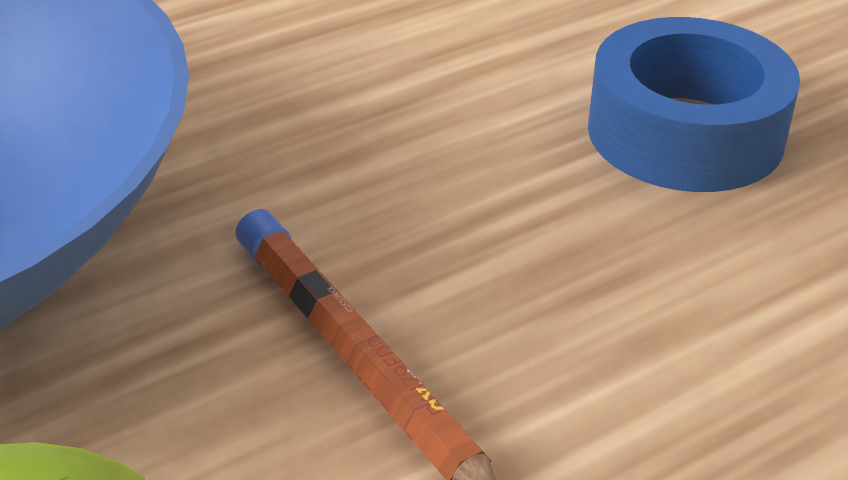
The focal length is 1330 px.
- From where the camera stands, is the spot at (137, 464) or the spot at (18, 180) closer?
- the spot at (137, 464)
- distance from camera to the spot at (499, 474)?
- approx. 9.6 inches
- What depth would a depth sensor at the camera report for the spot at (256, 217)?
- approx. 11.2 inches
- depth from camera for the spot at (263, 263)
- approx. 11.0 inches
